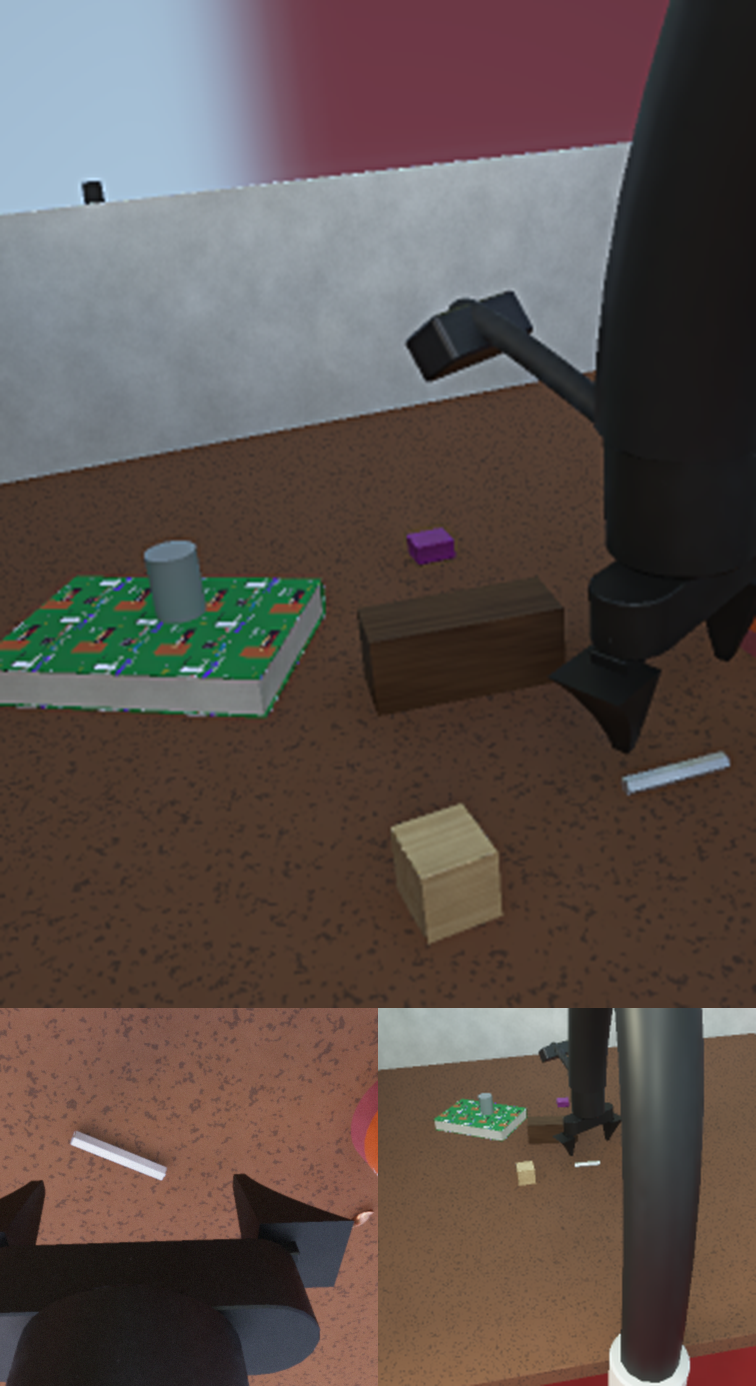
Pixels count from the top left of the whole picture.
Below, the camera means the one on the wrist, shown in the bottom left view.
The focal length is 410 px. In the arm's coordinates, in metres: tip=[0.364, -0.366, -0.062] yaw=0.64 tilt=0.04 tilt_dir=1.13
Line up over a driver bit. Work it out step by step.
Driver bit: at (118, 1155)
Spot straight below the gripper: (138, 1142)
Error right in the picture ~ -0.010 m
Error up in the picture ~ -0.002 m
Picture right, in the arm's axes = (cos(yaw), sin(yaw)) = (cos(0.64), sin(0.64)) = (0.802, 0.597)
Picture up, in the arm's axes = (-sin(yaw), cos(yaw)) = (-0.597, 0.802)
Move = error right * picture right + error up * picture up = -0.010 * (0.802, 0.597) + (-0.002) * (-0.597, 0.802) = (-0.007, -0.008) m
New position = tip + move = (0.364, -0.366) + (-0.007, -0.008) = (0.357, -0.374) m
Length of the move = sqrt((-0.007)**2 + (-0.008)**2) = 0.011 m
Lined up before the move (within 0.02 m)? 0.011 < 0.02, so yes
